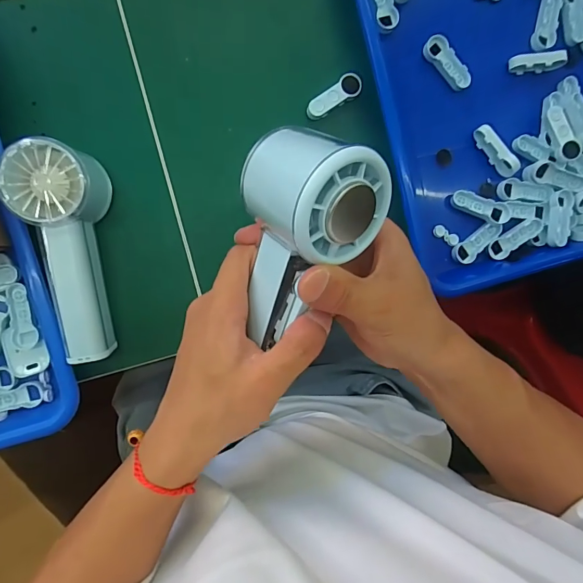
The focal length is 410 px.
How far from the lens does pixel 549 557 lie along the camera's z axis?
20.1 cm

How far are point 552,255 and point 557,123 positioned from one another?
0.373ft

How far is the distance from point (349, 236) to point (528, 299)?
654 mm

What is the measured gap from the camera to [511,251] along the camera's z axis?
1.184ft

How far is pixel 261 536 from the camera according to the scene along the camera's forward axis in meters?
0.21

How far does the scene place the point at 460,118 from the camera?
14.06 inches

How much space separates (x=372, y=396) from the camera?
0.42m

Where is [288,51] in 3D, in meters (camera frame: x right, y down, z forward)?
(-0.002, -0.197, 0.334)

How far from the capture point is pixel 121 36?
0.32 meters

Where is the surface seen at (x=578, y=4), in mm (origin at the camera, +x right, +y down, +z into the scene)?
(251, -251, 356)

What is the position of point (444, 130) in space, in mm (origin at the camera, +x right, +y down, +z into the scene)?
(134, -141, 355)

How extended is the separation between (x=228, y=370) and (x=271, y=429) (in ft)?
0.51

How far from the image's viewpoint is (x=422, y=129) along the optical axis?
354 mm

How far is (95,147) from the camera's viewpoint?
0.32m

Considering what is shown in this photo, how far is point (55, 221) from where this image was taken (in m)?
0.27

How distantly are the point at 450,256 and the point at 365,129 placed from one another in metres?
0.13

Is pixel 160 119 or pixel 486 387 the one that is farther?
pixel 160 119

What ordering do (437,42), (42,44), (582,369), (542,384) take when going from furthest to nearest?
1. (542,384)
2. (582,369)
3. (437,42)
4. (42,44)

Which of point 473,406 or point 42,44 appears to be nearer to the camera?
point 473,406

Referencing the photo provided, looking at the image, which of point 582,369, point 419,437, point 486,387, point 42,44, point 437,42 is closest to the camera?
point 486,387

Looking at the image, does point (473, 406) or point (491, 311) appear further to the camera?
point (491, 311)

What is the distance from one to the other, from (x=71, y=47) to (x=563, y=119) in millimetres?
408

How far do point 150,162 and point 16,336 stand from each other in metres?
0.17
